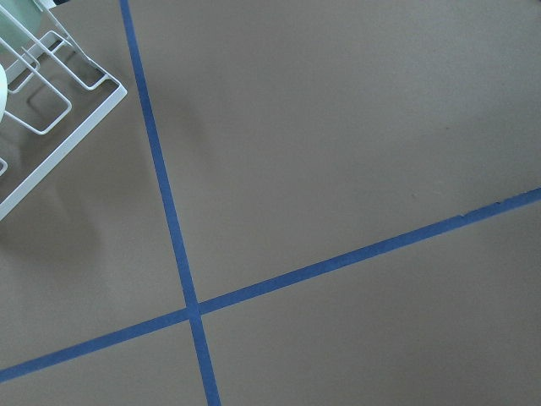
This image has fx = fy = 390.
Input: Checking: how far is point (219, 68) from my camera right now?
Output: 15.9 inches
Input: depth of point (251, 167)
Output: 14.3 inches
Input: Give the depth of point (133, 326) relative to the camera.
Output: 13.0 inches
Input: Tell which is farther away: point (469, 341) or point (396, 27).
Output: point (396, 27)
Input: I'd like the distance from the camera to point (77, 376).
Output: 12.7 inches
Input: Where along the depth axis is point (468, 122), counting from the camera?
Output: 13.6 inches
Input: How far apart are point (251, 167) and point (77, 376) in real space, point to point?
Output: 9.0 inches
